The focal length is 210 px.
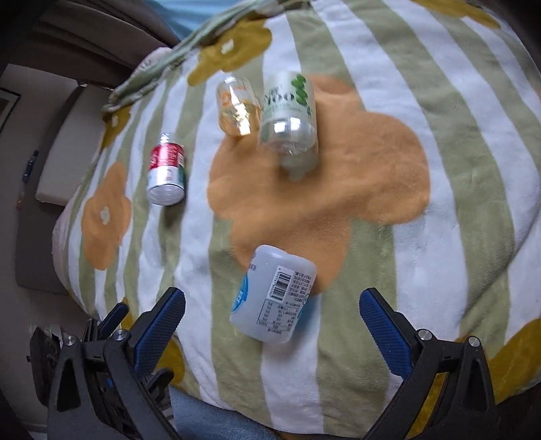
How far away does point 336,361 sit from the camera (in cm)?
15.5

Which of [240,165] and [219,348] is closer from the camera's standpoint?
[219,348]

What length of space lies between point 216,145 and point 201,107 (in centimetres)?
12.9

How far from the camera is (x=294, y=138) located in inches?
7.34

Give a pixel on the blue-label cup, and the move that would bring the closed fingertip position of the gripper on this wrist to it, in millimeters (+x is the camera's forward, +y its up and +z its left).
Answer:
(274, 294), offset (20, -11, -1)

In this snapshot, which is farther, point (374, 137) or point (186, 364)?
point (186, 364)

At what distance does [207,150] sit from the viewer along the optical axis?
299 mm

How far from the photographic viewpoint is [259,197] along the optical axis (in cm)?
23.5

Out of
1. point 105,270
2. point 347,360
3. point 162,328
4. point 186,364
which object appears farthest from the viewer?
point 105,270

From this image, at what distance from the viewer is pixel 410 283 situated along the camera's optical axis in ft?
0.465

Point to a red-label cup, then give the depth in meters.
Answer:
(167, 176), 0.277 meters

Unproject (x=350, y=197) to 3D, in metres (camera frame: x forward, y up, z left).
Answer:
(0.182, 0.031, -0.074)

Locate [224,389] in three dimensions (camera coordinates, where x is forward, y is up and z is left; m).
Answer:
(0.203, -0.203, 0.060)

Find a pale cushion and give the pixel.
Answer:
(64, 158)

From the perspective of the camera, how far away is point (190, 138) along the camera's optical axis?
0.330 metres

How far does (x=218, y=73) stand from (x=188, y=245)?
35.3 centimetres

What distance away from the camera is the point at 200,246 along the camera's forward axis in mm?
261

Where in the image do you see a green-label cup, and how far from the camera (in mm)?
(290, 118), 179 mm

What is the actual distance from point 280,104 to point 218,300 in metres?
0.229

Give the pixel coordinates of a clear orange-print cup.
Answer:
(236,108)

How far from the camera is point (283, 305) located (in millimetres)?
151

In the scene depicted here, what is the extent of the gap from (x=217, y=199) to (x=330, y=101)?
19.3cm
